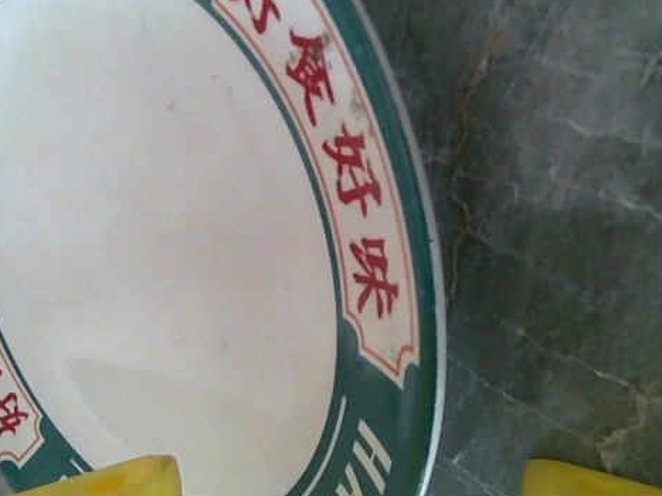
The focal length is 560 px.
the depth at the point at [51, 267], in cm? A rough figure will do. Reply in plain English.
Around 15 centimetres.
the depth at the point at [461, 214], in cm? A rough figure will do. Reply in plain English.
Around 9 centimetres.
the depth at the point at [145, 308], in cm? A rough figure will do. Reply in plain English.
Around 13 centimetres.
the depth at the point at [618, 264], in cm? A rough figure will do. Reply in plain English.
Around 8 centimetres.
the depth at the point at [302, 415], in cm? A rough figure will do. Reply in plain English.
Around 11 centimetres.
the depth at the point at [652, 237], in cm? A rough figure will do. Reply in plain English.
Around 7 centimetres.
